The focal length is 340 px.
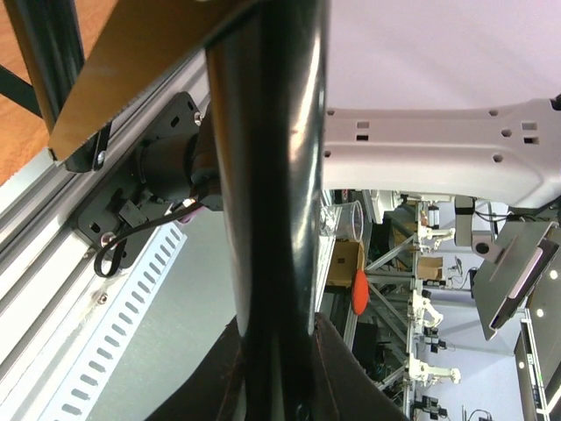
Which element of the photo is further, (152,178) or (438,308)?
(438,308)

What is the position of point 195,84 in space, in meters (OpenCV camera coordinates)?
(-0.100, -0.150, 0.416)

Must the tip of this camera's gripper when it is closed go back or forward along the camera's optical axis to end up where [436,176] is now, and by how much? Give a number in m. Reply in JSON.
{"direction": "forward", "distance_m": 0.139}

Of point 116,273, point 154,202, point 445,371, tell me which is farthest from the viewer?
point 445,371

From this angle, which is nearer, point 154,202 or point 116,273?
point 116,273

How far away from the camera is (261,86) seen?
4.7cm

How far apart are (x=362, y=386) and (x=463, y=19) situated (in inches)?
20.63

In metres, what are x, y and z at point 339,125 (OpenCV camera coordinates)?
(0.046, -0.060, 0.253)

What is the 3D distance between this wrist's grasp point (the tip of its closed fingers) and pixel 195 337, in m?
0.349

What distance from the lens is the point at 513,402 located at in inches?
122.35

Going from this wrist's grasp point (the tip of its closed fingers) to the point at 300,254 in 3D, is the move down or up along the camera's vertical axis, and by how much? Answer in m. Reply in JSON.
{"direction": "up", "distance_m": 0.025}

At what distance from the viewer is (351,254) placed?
10.413 ft

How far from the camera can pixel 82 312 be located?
0.277 m

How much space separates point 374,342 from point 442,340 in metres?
0.758

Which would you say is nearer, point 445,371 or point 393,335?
point 445,371

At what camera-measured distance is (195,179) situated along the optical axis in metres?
0.282

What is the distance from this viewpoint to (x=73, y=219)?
0.890 ft

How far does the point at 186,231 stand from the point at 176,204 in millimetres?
43

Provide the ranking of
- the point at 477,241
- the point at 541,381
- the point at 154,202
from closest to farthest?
the point at 154,202 → the point at 477,241 → the point at 541,381

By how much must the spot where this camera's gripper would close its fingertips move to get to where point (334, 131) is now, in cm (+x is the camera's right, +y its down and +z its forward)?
(4.1, -9.0, 15.7)

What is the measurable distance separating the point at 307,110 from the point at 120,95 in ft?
0.143

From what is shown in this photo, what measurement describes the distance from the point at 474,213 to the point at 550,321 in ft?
12.233

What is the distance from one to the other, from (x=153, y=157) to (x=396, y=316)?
3486 mm

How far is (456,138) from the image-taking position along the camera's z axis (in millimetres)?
229

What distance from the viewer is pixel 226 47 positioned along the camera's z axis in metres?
0.045

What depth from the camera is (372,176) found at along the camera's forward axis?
24.9 centimetres

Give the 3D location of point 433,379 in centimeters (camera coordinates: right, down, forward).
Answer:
(119.2, 131.1, 260.2)
